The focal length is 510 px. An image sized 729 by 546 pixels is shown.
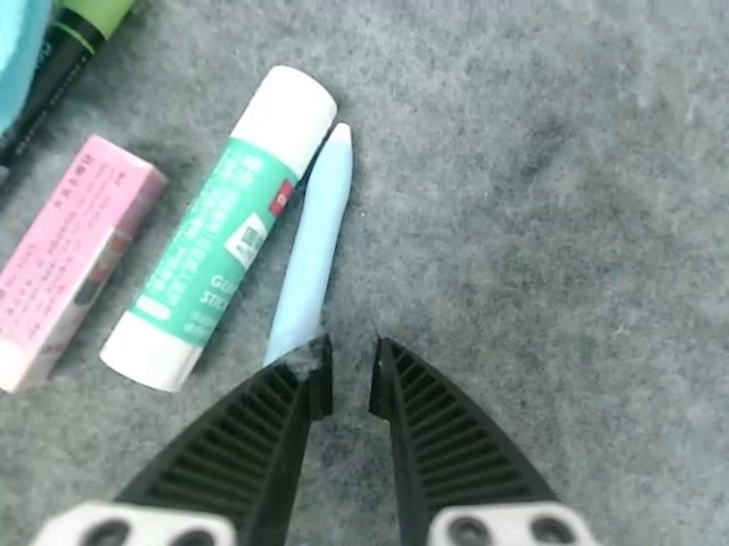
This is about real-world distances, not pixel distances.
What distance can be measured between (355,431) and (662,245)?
105 millimetres

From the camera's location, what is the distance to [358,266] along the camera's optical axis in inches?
5.50

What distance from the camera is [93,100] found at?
0.134 metres

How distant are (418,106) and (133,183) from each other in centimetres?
7.8

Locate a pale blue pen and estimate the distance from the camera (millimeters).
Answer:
[310,256], 131 millimeters

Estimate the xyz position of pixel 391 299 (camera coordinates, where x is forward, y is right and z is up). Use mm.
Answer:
(140, 4, -7)

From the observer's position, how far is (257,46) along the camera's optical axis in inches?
5.59

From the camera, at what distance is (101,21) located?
0.423ft

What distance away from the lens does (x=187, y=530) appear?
0.226 ft

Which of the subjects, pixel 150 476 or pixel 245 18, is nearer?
pixel 150 476

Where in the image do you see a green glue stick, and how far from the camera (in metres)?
[222, 228], 0.121 metres

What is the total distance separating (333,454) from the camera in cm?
13.4

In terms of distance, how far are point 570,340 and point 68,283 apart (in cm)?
12.9

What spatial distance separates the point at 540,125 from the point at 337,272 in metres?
0.074

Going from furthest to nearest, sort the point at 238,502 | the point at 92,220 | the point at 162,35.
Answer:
the point at 162,35 → the point at 92,220 → the point at 238,502

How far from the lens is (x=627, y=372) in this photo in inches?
5.88

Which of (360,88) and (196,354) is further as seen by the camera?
(360,88)

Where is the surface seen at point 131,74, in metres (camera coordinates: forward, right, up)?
(0.136, -0.065, 0.053)

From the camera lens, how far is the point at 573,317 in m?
0.148

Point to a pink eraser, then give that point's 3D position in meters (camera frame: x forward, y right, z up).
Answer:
(68, 262), at (0.115, -0.069, 0.003)
